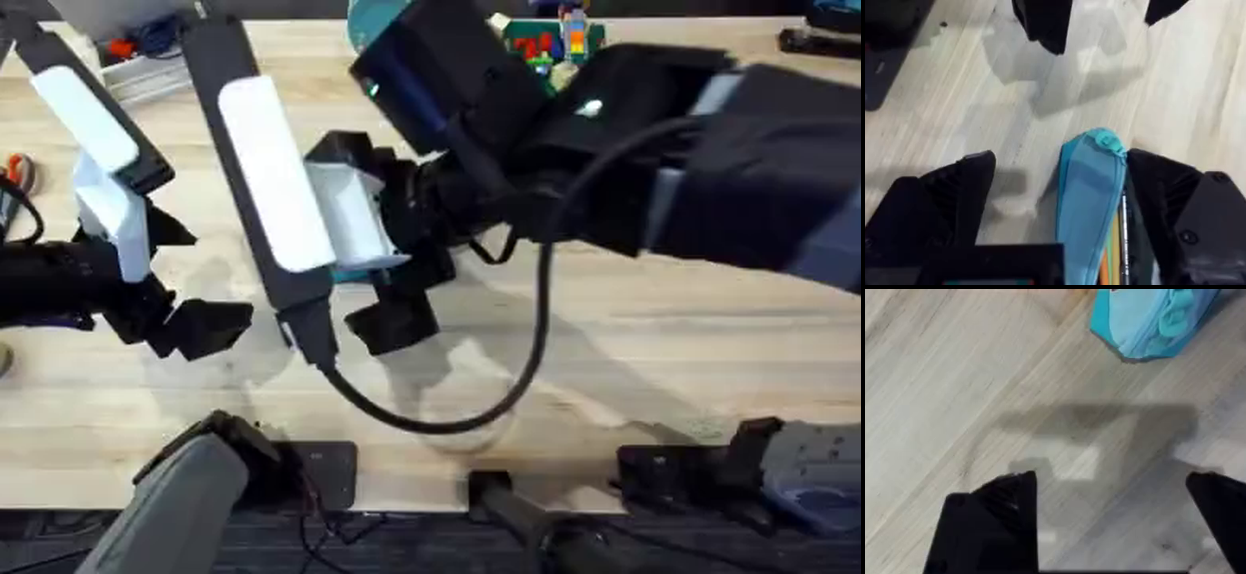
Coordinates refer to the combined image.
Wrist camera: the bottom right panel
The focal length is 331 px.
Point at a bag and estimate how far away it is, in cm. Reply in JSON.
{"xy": [1154, 321], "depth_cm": 21.1}
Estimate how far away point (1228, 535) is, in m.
0.165
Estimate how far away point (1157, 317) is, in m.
0.208
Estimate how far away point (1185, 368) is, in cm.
27.5
